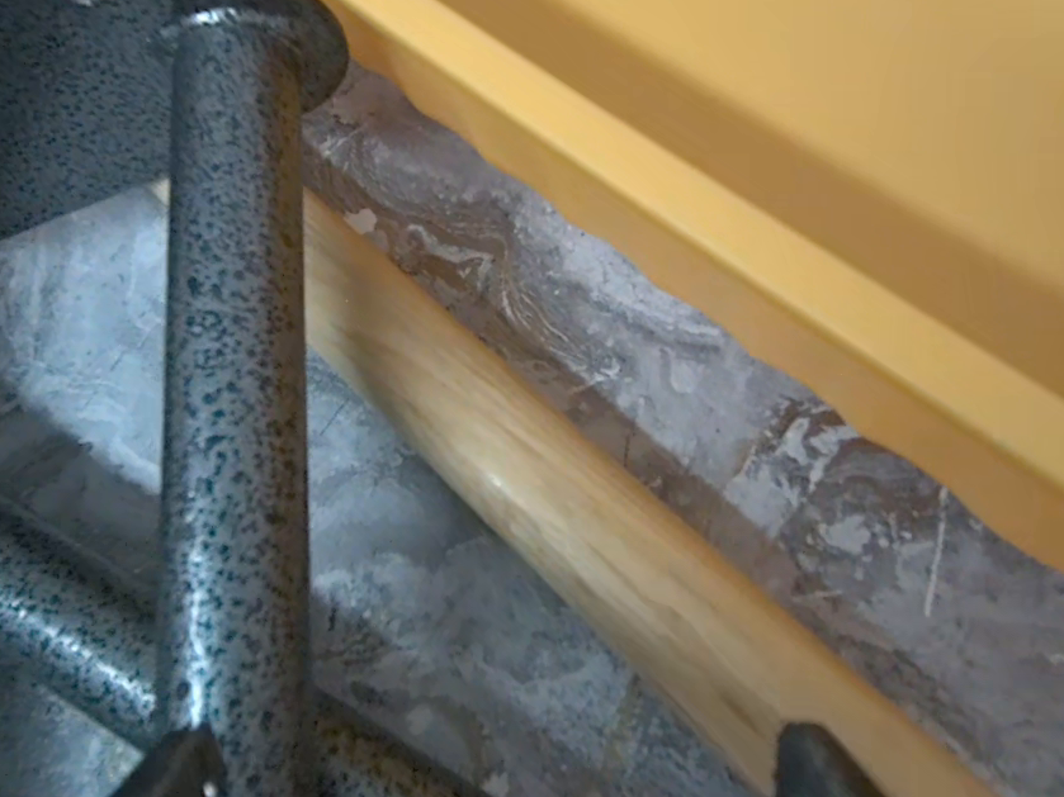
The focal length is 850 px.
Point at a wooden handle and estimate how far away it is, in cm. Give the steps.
Position in the image: (668, 603)
Endpoints: (595, 628), (686, 524)
Apparent size = √((686 − 595)² + (628 − 524)²) = 138 px
Real size ≈ 2.2 cm
Distance from the camera = focal length × real size / apparent size = 850 × 2.2 / 138 = 13.6 cm
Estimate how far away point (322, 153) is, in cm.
21.2
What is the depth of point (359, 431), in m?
0.182
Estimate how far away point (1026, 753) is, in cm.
13.8
